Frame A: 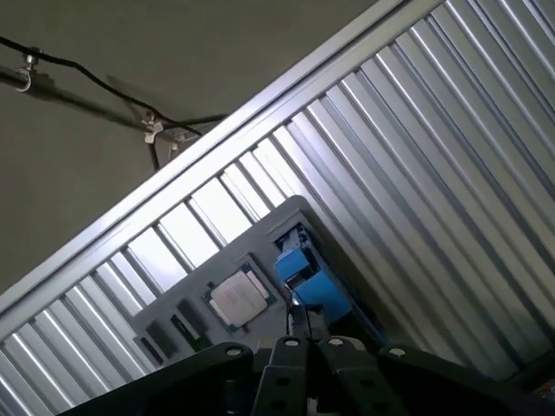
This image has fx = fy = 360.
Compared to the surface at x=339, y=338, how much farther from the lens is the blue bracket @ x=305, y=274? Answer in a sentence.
The additional distance from the camera to the blue bracket @ x=305, y=274, beyond the surface at x=339, y=338, is 7.9 centimeters.
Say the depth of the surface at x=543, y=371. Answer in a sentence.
The surface at x=543, y=371 lies at roughly 34.2 centimeters from the camera.
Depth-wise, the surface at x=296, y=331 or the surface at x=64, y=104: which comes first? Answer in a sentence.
In the comparison between the surface at x=296, y=331 and the surface at x=64, y=104, the closer to the camera is the surface at x=296, y=331.
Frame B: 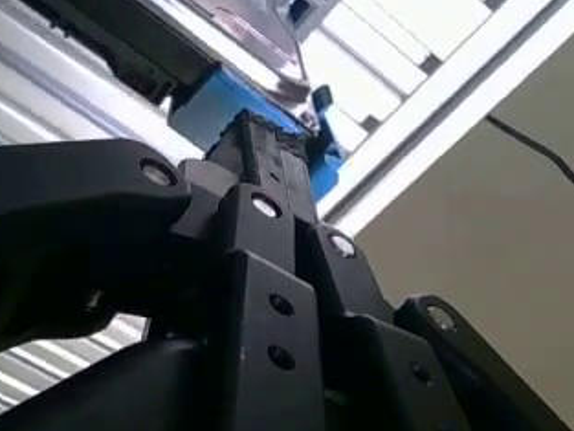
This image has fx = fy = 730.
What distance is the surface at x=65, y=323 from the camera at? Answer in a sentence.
The camera is separated from the surface at x=65, y=323 by 10.7 centimeters.
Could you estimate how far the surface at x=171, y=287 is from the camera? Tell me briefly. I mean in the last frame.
The depth at the surface at x=171, y=287 is 11.5 centimeters.
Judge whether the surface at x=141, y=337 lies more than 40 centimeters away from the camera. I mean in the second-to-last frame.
no
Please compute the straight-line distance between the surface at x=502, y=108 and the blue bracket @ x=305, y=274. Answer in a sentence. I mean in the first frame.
A string stretched from the surface at x=502, y=108 to the blue bracket @ x=305, y=274 would measure 27.9 centimeters.
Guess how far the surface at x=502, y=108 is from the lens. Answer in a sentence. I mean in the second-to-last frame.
The camera sees the surface at x=502, y=108 at a depth of 34.1 centimeters.
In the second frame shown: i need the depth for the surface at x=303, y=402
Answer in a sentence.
The range from the camera to the surface at x=303, y=402 is 8.1 centimeters.
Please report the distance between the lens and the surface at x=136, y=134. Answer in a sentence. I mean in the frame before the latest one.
The range from the camera to the surface at x=136, y=134 is 112.1 centimeters.
